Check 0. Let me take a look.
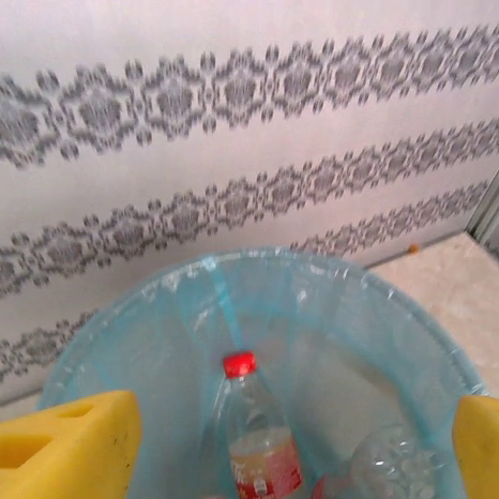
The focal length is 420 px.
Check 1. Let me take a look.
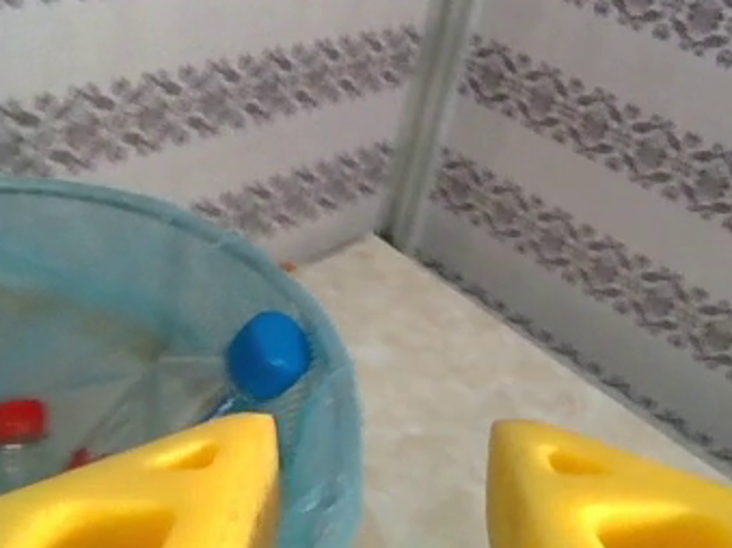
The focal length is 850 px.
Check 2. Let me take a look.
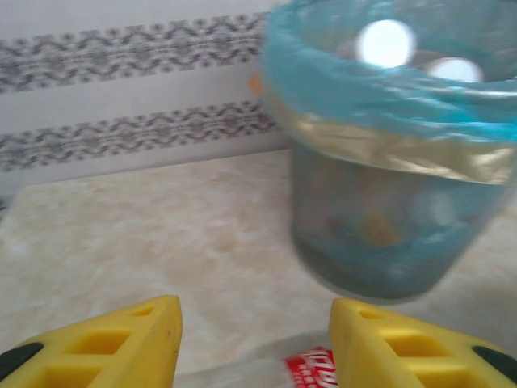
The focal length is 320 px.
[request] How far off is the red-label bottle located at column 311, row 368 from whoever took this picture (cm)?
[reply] 27
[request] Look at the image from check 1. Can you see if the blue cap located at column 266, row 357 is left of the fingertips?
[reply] yes
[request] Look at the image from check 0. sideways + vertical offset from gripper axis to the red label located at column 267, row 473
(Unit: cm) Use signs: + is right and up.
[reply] (-3, -25)
